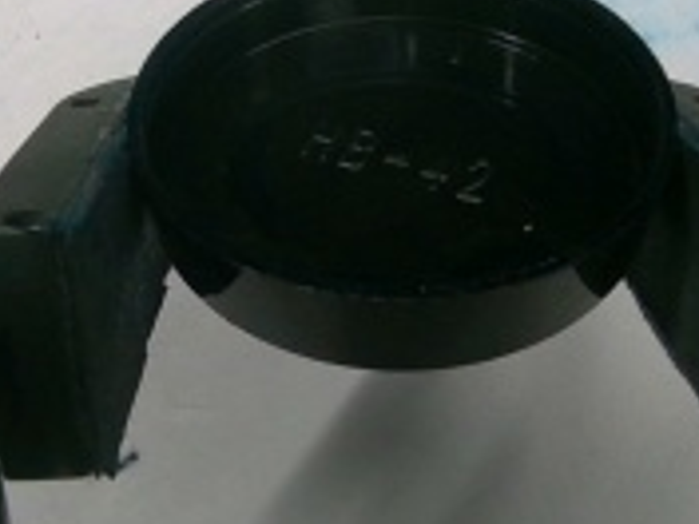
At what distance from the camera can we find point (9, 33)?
17.3 cm

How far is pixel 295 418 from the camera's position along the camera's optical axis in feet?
0.45

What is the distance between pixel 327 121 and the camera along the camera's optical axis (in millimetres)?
108

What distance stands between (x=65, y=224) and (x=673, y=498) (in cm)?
9.5

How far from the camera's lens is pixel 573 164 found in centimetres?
10.1

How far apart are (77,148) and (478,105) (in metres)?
0.05

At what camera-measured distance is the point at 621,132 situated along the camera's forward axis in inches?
3.89

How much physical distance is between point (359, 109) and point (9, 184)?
4.5 cm

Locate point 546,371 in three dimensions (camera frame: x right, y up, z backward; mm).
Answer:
(30, -17, -135)

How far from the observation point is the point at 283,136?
107mm

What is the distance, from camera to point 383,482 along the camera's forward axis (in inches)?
5.20

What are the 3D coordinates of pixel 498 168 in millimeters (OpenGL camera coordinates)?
(18, 11, -103)

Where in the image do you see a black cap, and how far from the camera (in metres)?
(399, 148), 0.106 metres

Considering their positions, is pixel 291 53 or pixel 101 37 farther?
pixel 101 37

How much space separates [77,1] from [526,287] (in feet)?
0.43

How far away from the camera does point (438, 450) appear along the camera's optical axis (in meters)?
0.13

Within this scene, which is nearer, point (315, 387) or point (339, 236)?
point (339, 236)

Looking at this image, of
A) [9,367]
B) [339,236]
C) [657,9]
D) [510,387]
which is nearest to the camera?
[9,367]
